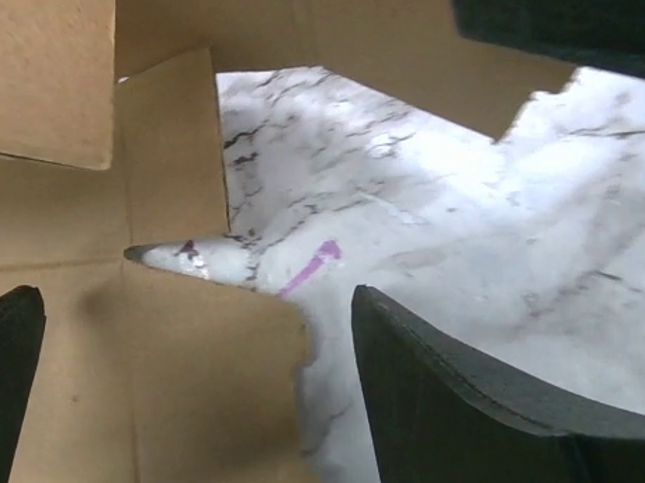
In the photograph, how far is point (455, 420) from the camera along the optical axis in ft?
0.293

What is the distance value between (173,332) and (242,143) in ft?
0.188

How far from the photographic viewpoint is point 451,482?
91mm

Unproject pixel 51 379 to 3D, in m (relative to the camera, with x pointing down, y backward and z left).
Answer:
(0.040, -0.165, 0.077)

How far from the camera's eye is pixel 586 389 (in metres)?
0.169

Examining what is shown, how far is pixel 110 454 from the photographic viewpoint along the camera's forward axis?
16.3 centimetres

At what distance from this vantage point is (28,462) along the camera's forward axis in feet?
0.533

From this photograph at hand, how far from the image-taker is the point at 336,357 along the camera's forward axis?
0.169 metres

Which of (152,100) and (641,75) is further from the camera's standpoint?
(152,100)

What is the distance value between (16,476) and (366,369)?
4.15 inches

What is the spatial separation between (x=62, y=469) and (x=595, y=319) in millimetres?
149

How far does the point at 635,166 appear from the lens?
175mm

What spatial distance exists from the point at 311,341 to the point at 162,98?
7.8 centimetres

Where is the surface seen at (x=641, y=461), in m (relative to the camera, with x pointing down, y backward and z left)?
(0.017, -0.053, -0.025)

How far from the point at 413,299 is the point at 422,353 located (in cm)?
6.7

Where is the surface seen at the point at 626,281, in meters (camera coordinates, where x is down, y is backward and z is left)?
(0.010, -0.172, -0.077)

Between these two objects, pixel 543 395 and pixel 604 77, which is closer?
pixel 543 395

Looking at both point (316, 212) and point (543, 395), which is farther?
point (316, 212)

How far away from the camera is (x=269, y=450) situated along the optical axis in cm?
16.5

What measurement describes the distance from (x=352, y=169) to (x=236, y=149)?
3.3cm

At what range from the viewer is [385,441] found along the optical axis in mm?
123
